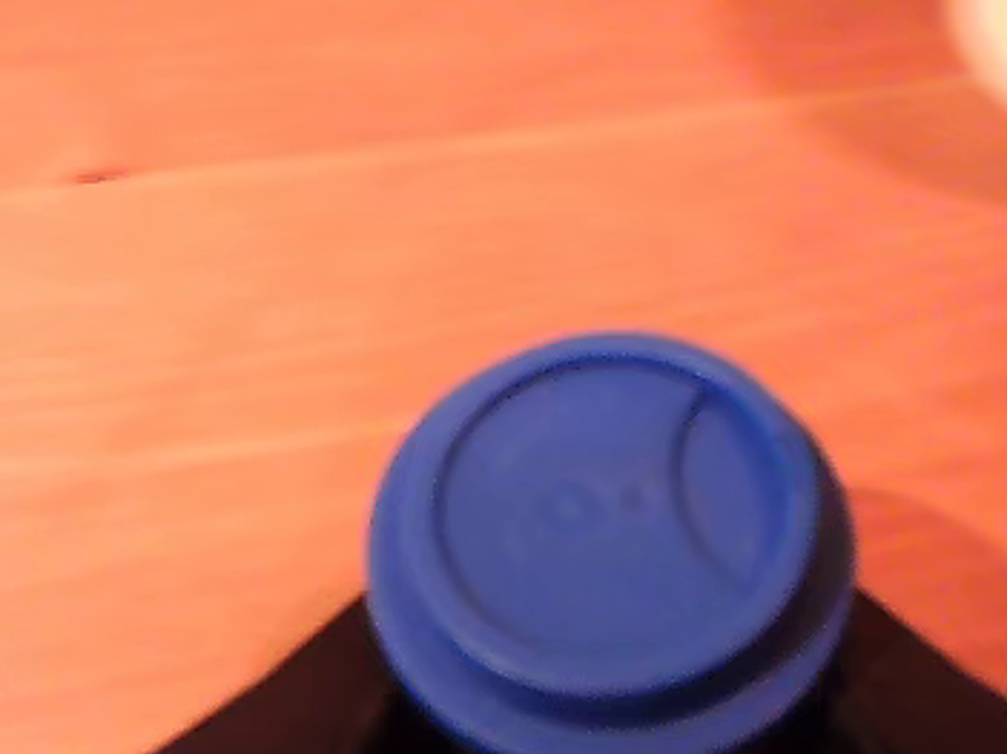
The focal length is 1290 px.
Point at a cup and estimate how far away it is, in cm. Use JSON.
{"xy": [609, 594], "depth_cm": 9.1}
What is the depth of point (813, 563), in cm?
9.5
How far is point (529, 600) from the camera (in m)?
0.091
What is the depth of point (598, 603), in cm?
9.1
